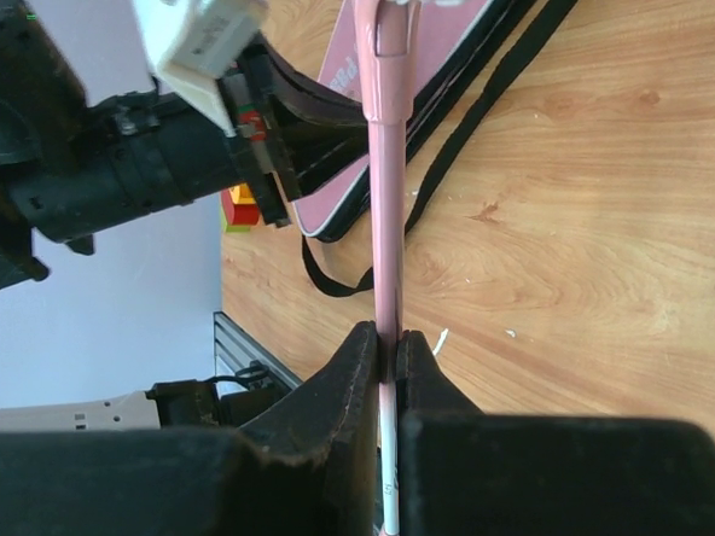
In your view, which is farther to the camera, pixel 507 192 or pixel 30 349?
pixel 30 349

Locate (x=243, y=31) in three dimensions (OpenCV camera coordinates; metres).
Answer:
(-0.044, -0.093, 0.210)

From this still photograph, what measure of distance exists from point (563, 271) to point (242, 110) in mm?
173

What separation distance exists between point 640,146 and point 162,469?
0.767 ft

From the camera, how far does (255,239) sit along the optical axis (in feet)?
2.22

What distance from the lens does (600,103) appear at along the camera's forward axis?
8.99 inches

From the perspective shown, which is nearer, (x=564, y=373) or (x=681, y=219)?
(x=681, y=219)

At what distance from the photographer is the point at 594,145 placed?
0.23m

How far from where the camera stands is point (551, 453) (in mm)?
31

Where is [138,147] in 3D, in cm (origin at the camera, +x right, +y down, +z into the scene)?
(-10.6, -5.9, 26.4)

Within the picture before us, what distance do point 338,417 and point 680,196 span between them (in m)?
0.18

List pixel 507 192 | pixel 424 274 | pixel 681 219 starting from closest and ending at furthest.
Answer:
pixel 681 219
pixel 507 192
pixel 424 274

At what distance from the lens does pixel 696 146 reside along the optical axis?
0.630 feet

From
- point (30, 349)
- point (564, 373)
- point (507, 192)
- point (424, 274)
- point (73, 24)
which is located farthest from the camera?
point (30, 349)

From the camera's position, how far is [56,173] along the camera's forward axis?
26.0cm

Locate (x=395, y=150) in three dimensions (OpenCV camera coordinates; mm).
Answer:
(7, -22, 98)

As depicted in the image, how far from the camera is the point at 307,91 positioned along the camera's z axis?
289 millimetres

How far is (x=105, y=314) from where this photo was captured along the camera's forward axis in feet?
2.62

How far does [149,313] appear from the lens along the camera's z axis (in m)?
0.82

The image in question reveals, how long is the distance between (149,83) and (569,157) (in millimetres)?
685

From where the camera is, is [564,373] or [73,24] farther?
[73,24]

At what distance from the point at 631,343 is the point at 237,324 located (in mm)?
626

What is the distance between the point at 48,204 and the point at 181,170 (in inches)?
2.52
